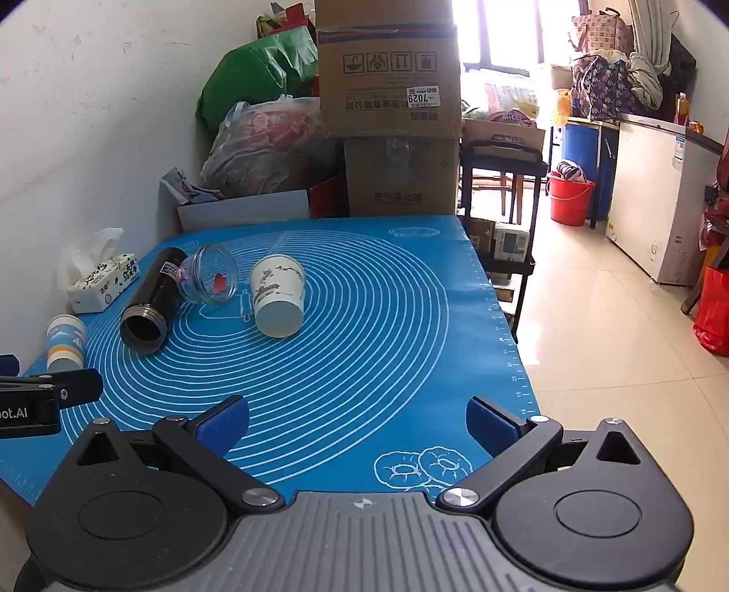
need width of the white paper cup at (277, 278)
A. 6 millimeters
B. 13 millimeters
C. 58 millimeters
D. 27 millimeters

C

how far is it the red bucket at (570, 196) to the tissue box at (94, 293)
A. 9022 millimeters
B. 4574 millimeters
C. 17796 millimeters
D. 2319 millimeters

D

What's the depth to the white paper cup at (277, 278)?
A. 353 millimeters
B. 169 millimeters

A

The tissue box at (94, 293) or the red bucket: which one is farther away from the camera?
A. the tissue box
B. the red bucket

B

